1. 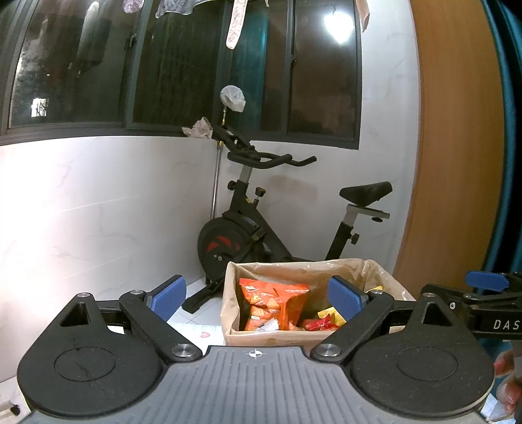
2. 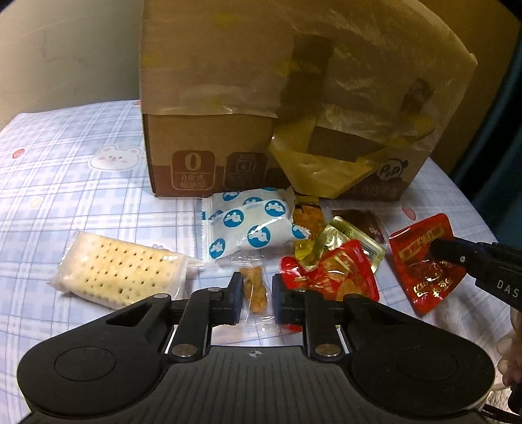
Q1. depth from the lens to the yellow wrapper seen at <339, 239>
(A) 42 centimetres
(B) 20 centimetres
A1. B

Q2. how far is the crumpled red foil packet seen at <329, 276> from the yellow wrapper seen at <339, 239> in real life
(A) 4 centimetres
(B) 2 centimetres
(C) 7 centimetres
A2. A

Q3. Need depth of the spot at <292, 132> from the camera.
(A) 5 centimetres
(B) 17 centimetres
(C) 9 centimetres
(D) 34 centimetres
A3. B

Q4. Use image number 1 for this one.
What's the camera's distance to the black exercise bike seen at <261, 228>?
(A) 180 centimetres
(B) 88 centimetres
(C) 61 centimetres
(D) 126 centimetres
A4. D

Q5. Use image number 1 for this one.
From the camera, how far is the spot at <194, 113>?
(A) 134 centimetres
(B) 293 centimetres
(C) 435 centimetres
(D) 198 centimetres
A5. A

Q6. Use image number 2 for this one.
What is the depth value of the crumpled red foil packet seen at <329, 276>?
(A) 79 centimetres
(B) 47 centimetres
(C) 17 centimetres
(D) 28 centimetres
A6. C

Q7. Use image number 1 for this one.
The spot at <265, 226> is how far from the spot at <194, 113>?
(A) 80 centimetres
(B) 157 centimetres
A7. A

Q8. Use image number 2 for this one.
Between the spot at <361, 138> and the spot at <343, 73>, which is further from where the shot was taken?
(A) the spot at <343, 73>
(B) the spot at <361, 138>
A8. B

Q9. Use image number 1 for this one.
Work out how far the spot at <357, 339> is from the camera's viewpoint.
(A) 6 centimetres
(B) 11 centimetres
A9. A

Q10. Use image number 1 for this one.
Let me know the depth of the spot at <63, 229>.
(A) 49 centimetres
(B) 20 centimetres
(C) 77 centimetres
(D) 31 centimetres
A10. C

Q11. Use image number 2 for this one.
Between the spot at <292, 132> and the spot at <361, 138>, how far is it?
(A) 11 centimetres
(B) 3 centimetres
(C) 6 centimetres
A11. C

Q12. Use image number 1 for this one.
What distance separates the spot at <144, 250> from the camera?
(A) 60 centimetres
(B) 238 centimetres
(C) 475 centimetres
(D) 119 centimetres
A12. D

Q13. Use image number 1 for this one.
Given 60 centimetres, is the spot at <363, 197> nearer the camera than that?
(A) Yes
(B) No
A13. B

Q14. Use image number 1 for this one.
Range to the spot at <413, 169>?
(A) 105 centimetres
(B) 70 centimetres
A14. A

